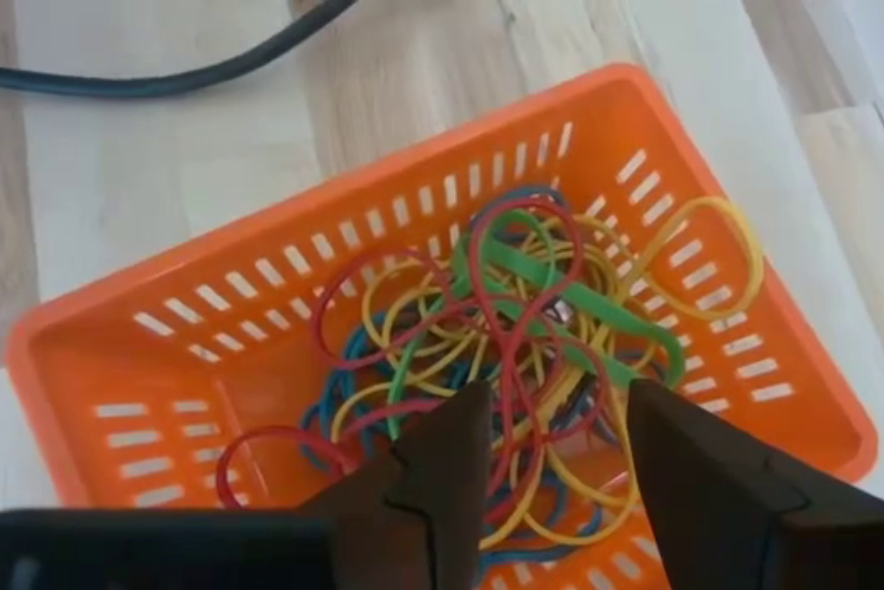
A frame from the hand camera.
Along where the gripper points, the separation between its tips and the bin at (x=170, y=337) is 1 inch.
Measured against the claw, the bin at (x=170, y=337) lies left.
